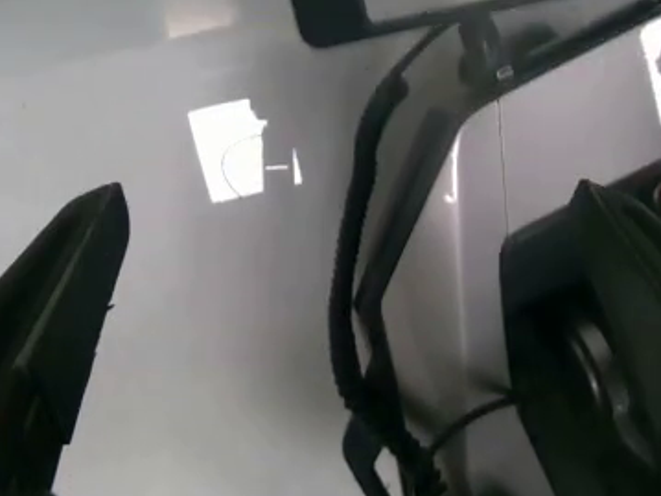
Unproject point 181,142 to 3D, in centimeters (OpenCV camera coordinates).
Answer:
(-14.4, -10.1, 56.8)

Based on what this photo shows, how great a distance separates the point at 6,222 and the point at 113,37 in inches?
8.13

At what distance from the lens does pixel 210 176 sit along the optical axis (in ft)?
1.890

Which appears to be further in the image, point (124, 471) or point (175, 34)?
point (124, 471)

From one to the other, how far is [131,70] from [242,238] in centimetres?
19.1

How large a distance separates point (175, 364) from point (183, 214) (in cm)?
17.5

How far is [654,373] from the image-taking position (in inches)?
3.91

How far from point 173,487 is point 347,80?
49.9 centimetres

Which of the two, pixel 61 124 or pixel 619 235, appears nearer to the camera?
pixel 619 235

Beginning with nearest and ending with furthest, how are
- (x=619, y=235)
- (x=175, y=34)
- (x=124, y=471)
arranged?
(x=619, y=235) → (x=175, y=34) → (x=124, y=471)

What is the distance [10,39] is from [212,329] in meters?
0.340

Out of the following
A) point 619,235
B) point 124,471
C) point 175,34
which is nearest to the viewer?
point 619,235

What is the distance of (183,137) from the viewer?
567 mm

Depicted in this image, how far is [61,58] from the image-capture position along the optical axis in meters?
0.538

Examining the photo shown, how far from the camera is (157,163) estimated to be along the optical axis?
57.2 centimetres

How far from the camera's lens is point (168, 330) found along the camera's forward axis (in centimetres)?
62.6

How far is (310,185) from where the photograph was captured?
58.5 cm

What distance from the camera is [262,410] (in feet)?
2.269

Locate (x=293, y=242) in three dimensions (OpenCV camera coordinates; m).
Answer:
(-0.039, -0.006, 0.609)

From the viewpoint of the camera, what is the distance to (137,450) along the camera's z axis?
694mm

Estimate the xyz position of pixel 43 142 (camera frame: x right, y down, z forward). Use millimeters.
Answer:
(-273, -100, 552)

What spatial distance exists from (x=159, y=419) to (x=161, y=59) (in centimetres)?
39.6
